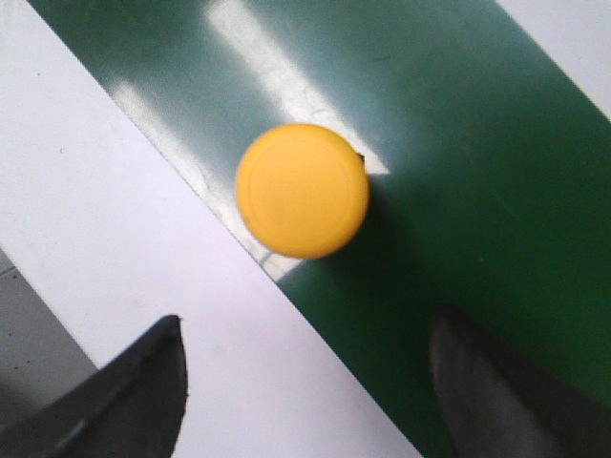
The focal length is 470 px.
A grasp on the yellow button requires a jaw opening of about 1.3 in.
